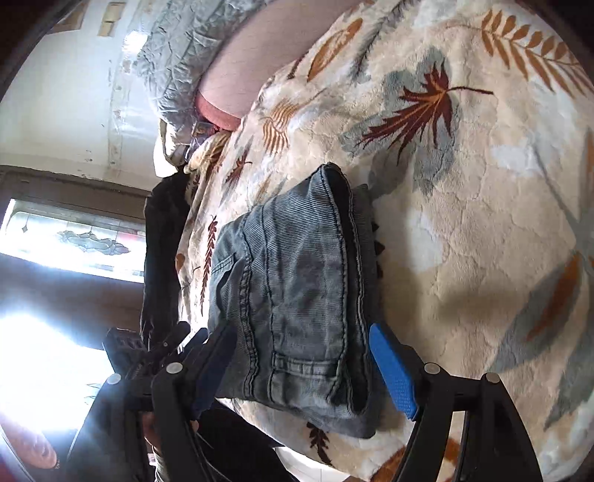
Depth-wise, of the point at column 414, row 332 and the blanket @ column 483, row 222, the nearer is the blanket @ column 483, row 222.
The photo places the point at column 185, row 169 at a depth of 78.3 cm.
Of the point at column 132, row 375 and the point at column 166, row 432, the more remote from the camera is the point at column 132, row 375.
